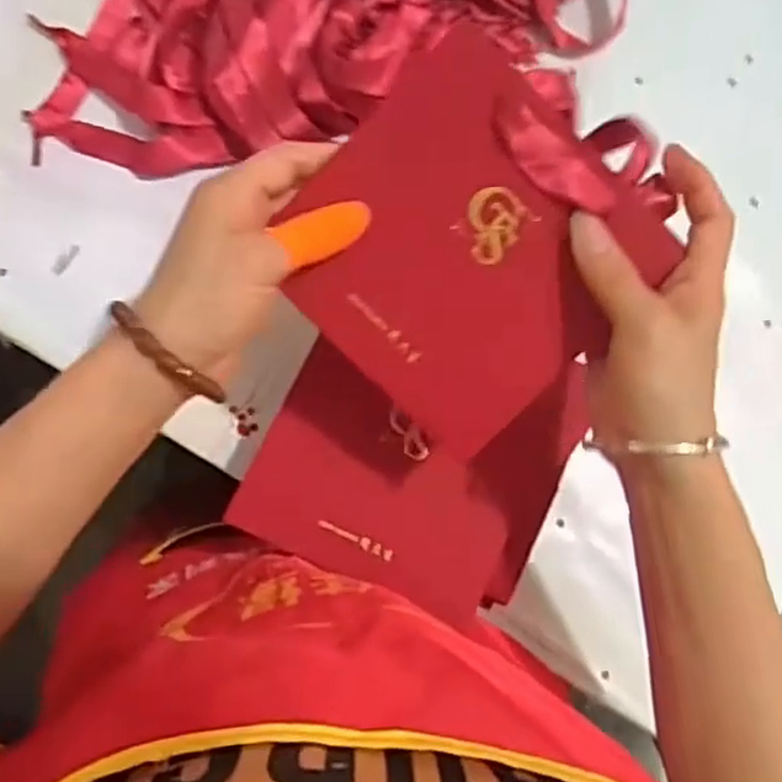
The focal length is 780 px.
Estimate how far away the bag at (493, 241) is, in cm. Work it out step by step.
Endpoints: (624, 122), (371, 383)
Real span ≈ 16.2 cm
Apparent span = sqrt((624 - 371)^2 + (383 - 122)^2) = 363 px
Distance = focal length * real span / apparent span = 780 * 16.2 / 363 = 34.8 cm
